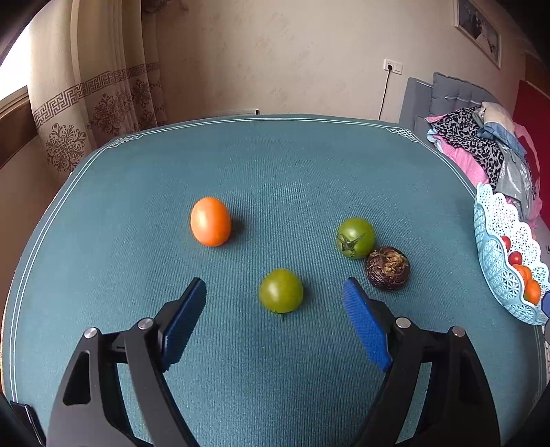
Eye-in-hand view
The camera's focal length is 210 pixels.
what is distance of the dark wrinkled fruit @ (388, 268) to the camera
Roughly is fine.

14 cm

What distance separates the green tomato @ (281, 291) from the camera? Roughly is fine.

13 cm

Depth reading at the spot at (302, 302)? Roughly is fine.

15 cm

Kindly provide the distance between the dark wrinkled fruit @ (388, 268) and the upright orange fruit @ (210, 221). Roughly is fine.

14 cm

How much distance lies between the spot at (180, 365) and the green tomato @ (281, 291), point to point? Roughly is fine.

9 cm

The spot at (216, 148) nearer to the lens than the spot at (180, 365)? Yes or no?

No

What's the camera's distance to the upright orange fruit @ (210, 221)? Roughly is fine.

16 cm

